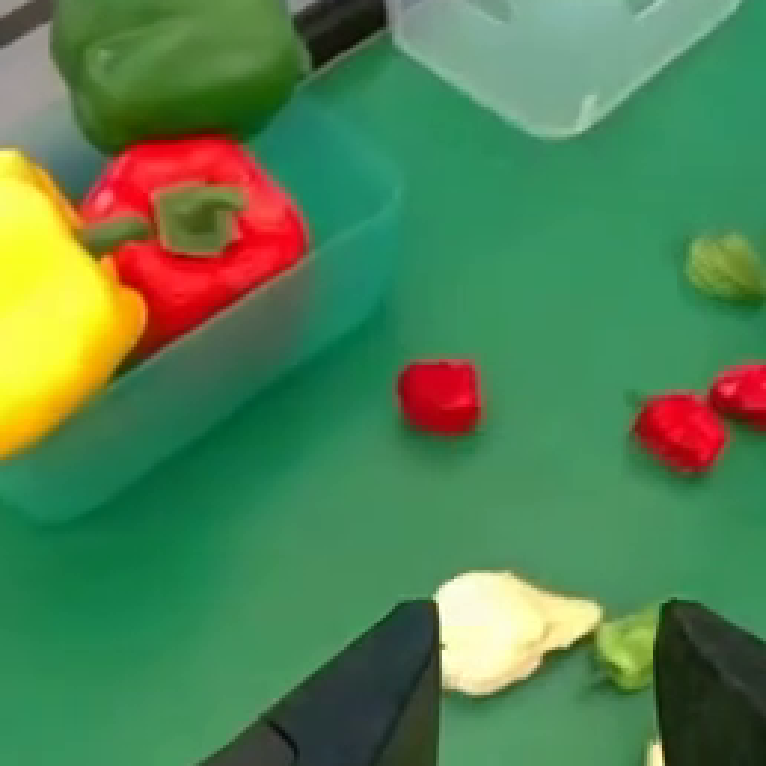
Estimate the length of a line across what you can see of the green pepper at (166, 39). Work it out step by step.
Real span ≈ 8.4 cm
Edges: (51, 55), (293, 23)
Apparent span = √((293 − 51)² + (55 − 23)²) = 244 px
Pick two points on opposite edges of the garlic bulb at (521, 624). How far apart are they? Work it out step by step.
Real span ≈ 3.4 cm
Edges: (516, 575), (527, 678)
Apparent span = √((527 − 516)² + (678 − 575)²) = 104 px
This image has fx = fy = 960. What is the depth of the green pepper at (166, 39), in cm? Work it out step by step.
Distance from the camera = focal length × real span ÷ apparent span = 960 × 8.4 ÷ 244 = 33.0 cm
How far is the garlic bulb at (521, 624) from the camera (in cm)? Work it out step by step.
Distance from the camera = focal length × real span ÷ apparent span = 960 × 3.4 ÷ 104 = 31.4 cm
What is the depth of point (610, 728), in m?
0.329
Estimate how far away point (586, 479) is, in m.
0.376
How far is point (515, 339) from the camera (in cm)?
40.7
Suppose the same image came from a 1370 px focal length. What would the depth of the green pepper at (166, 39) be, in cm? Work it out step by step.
Distance from the camera = focal length × real span ÷ apparent span = 1370 × 8.4 ÷ 244 = 47.2 cm
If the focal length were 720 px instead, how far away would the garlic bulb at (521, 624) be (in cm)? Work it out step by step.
Distance from the camera = focal length × real span ÷ apparent span = 720 × 3.4 ÷ 104 = 23.5 cm
